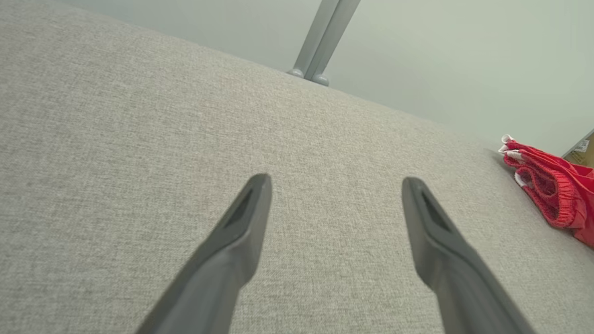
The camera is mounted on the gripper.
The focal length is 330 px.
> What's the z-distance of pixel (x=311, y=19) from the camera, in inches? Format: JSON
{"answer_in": 22.7}
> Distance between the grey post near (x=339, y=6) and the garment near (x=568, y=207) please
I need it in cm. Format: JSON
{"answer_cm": 45.7}
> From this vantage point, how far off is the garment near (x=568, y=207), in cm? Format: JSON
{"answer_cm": 31.8}
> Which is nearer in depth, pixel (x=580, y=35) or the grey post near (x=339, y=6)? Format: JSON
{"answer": "grey post near (x=339, y=6)"}
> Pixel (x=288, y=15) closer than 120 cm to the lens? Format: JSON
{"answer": true}
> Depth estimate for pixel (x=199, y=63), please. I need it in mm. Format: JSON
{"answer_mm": 285}
